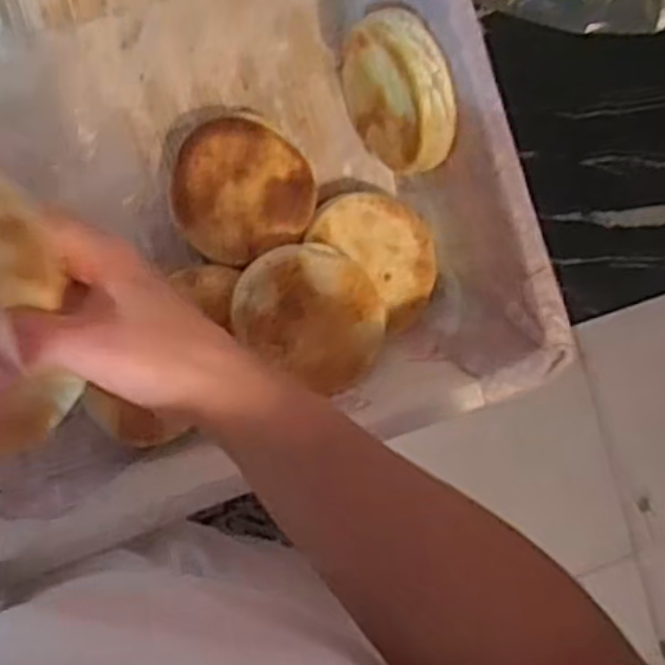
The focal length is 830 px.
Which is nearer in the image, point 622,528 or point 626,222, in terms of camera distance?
point 626,222

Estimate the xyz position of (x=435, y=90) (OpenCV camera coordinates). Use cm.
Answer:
(5.7, -14.2, 49.7)

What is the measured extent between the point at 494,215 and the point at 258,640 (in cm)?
29.1

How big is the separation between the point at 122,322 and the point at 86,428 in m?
0.218

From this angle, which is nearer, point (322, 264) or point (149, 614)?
point (149, 614)

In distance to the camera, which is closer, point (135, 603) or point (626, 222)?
point (135, 603)

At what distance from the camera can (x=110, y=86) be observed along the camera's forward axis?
0.520 meters

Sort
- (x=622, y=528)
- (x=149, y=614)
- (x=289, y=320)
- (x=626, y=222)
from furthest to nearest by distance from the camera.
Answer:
(x=622, y=528), (x=626, y=222), (x=289, y=320), (x=149, y=614)

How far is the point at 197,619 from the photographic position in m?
0.349

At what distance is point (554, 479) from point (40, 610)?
1.370m

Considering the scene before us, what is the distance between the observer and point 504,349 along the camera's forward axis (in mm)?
546

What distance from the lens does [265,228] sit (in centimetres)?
54.0

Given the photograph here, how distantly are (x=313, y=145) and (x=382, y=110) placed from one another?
0.199 feet

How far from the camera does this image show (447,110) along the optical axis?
1.655ft

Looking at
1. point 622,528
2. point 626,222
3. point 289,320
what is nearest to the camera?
point 289,320

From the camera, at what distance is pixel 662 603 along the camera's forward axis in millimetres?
1617

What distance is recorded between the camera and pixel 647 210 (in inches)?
27.51

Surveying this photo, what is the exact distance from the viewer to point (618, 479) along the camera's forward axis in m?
1.608

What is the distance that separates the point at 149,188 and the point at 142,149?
0.027 meters

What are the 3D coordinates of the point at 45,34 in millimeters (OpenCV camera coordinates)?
(-185, -194, 502)

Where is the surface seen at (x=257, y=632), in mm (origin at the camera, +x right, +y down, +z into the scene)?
(-33, 120, 346)

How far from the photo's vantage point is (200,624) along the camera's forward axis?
34.4cm

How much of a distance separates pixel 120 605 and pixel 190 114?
32.1 centimetres
